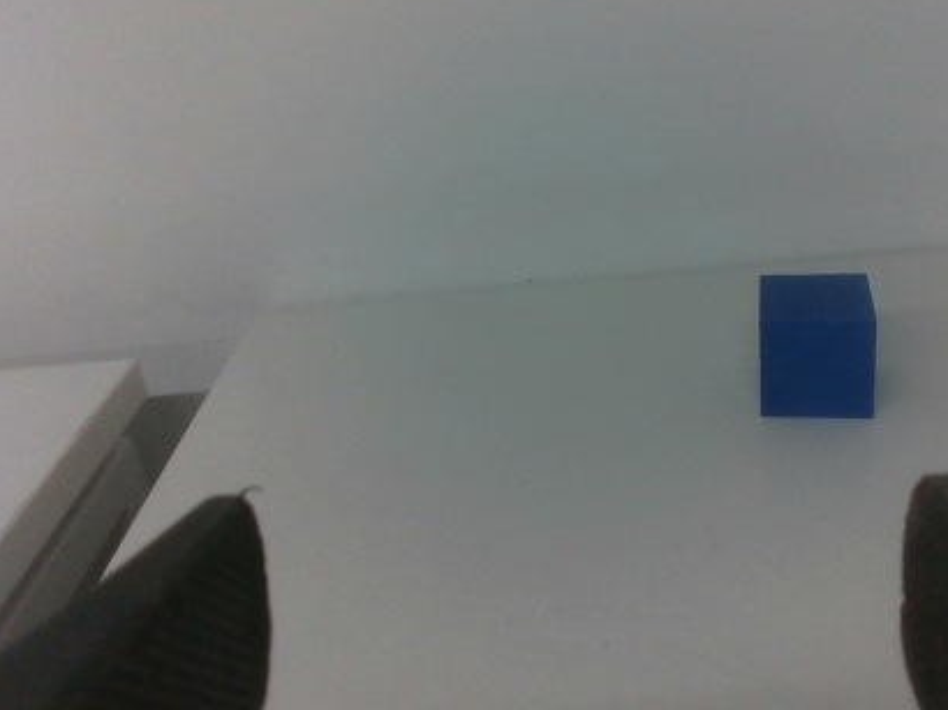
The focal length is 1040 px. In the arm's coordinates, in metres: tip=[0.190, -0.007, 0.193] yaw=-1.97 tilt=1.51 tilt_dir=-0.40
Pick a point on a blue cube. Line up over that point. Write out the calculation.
Blue cube: at (819, 327)
Going straight down, the gripper lands: below the picture
Error right in the picture: about 0.106 m
Error up in the picture: about 0.316 m
Picture right, in the arm's axes = (cos(yaw), sin(yaw)) = (cos(-1.97), sin(-1.97)) = (-0.389, -0.921)
Picture up, in the arm's axes = (-sin(yaw), cos(yaw)) = (0.921, -0.389)
Move = error right * picture right + error up * picture up = 0.106 * (-0.389, -0.921) + 0.316 * (0.921, -0.389) = (0.250, -0.221) m
Target = tip + move = (0.190, -0.007) + (0.250, -0.221) = (0.440, -0.228) m
Distance to move = sqrt(0.250^2 + (-0.221)^2) = 0.334 m
Lined up to begin with (within 0.02 m)? 0.334 >= 0.02, so no
